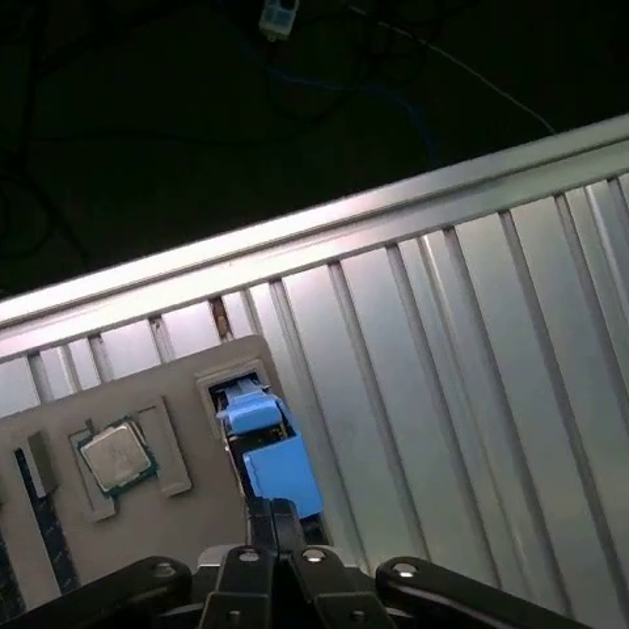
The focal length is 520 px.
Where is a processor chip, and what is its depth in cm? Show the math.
Pixel: (118, 459)
Endpoints: (103, 430), (132, 483)
Size in pixels = √((132 - 103)² + (483 - 430)²) = 60 px
Physical size ≈ 3.6 cm
Depth = focal length × physical size / size in pixels = 520 × 3.6 / 60 = 31.2 cm
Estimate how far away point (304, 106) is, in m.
1.157
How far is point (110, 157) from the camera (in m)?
1.138
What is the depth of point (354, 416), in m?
0.331
